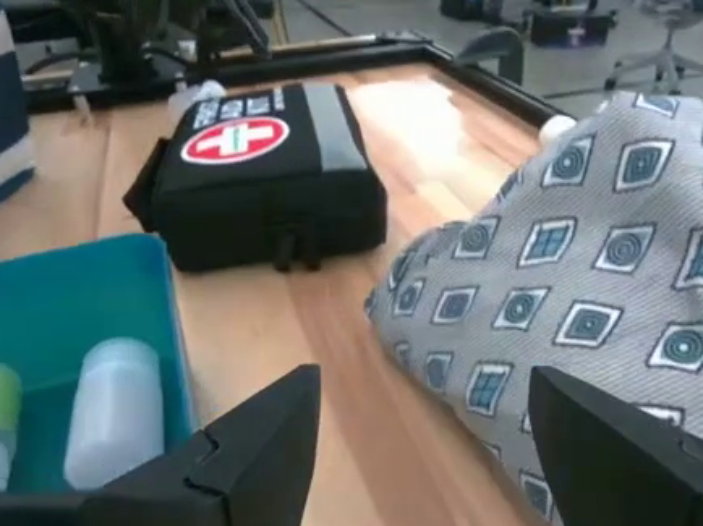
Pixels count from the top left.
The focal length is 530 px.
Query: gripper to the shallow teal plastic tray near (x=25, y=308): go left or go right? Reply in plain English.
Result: Compared with the jaws, the shallow teal plastic tray near (x=25, y=308) is off to the left.
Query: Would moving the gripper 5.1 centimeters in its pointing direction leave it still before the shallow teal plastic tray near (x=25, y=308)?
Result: yes
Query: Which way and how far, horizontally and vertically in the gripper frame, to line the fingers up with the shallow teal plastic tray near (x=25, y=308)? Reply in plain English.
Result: The sideways and vertical offset from the gripper's axis to the shallow teal plastic tray near (x=25, y=308) is 17.0 centimeters to the left and 3.2 centimeters down.
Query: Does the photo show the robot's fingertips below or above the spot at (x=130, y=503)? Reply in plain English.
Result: In the photo, the robot's fingertips are above the spot at (x=130, y=503).
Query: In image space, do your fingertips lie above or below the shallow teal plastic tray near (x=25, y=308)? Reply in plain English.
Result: The fingertips appear below the shallow teal plastic tray near (x=25, y=308) in the shot.
